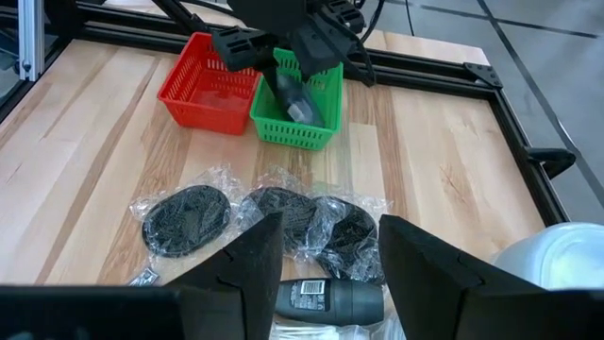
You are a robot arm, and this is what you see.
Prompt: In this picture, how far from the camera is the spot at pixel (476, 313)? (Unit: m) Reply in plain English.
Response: Roughly 0.055 metres.

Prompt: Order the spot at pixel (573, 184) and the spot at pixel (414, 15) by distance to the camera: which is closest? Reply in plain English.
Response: It's the spot at pixel (573, 184).

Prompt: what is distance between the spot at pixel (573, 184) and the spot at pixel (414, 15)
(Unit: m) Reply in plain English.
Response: About 1.830 metres apart.

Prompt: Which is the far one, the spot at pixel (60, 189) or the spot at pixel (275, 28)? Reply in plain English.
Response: The farther one is the spot at pixel (60, 189).

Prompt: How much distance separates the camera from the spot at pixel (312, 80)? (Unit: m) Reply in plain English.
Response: Close to 0.482 metres.

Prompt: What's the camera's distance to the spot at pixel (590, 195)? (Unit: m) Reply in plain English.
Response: Roughly 1.743 metres.

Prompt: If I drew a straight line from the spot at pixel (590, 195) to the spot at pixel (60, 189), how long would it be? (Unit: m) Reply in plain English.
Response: My estimate is 2.384 metres.

